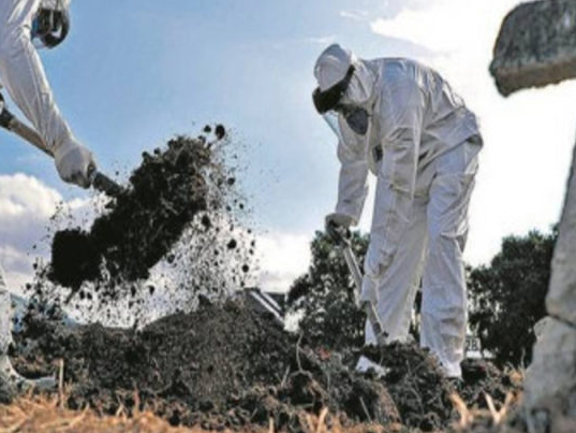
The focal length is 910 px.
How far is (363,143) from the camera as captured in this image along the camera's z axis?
698 centimetres

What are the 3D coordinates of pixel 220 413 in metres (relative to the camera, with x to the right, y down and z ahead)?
(-0.27, 0.80, 3.68)

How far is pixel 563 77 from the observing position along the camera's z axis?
238cm

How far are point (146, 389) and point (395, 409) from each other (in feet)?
3.86

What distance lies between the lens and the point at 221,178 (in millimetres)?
6040

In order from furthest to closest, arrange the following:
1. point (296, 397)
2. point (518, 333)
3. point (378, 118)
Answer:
point (518, 333), point (378, 118), point (296, 397)

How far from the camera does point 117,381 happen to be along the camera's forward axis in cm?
512

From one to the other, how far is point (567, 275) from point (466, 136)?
4786mm

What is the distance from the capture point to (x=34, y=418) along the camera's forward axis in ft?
8.75

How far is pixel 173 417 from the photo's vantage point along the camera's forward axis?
3392 millimetres

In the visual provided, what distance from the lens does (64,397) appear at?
12.0 ft

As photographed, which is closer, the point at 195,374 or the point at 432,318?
the point at 195,374

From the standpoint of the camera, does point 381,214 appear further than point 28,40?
Yes

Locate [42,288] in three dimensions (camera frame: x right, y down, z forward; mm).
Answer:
(-1673, 491, 6219)

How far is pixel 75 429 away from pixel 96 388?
1975 mm

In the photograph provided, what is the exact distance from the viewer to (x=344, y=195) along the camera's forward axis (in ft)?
24.1

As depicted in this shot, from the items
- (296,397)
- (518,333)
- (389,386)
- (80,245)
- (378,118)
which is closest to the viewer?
(296,397)

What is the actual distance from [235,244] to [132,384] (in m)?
1.72

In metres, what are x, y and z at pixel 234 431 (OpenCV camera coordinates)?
(-0.20, 0.78, 3.29)

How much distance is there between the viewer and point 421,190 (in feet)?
22.7

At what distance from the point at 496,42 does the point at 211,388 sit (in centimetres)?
317

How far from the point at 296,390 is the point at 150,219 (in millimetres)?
1898

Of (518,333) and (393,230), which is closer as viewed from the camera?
(393,230)
